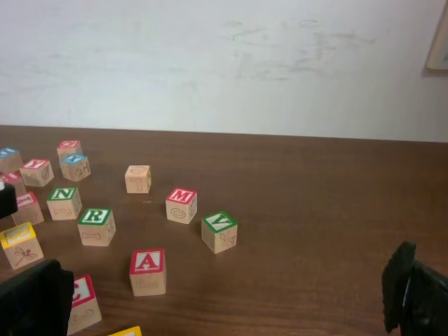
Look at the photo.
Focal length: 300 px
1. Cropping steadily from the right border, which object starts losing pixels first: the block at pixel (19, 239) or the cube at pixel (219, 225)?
The cube.
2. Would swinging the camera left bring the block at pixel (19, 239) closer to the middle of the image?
Yes.
